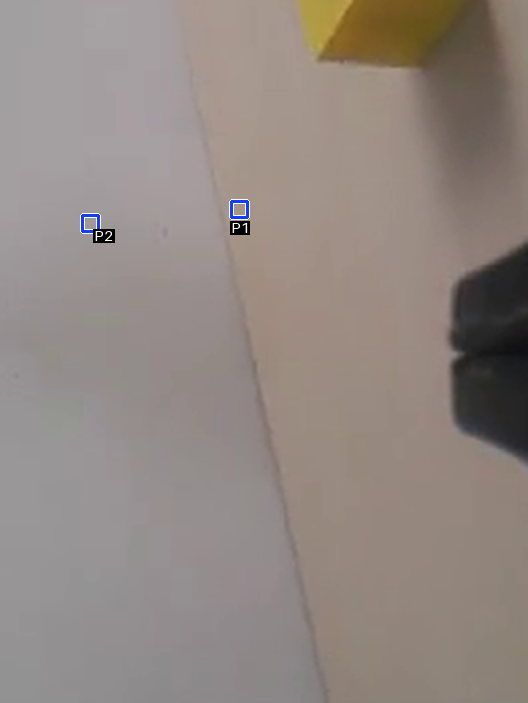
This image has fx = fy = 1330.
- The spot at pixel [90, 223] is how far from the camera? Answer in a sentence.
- The camera is separated from the spot at pixel [90, 223] by 32.8 inches.
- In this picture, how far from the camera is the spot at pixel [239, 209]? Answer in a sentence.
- From the viewpoint of this photo, the spot at pixel [239, 209] is 33.9 inches away.
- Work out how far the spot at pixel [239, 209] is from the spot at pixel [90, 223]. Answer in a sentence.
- Between the spot at pixel [239, 209] and the spot at pixel [90, 223], the distance is 3.9 inches.
